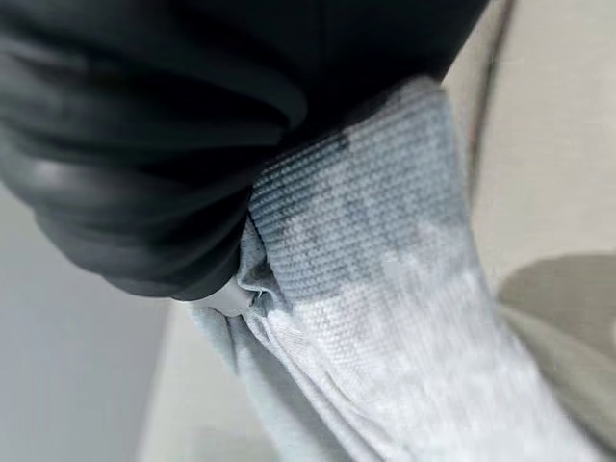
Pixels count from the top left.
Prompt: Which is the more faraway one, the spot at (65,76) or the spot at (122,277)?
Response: The spot at (122,277)

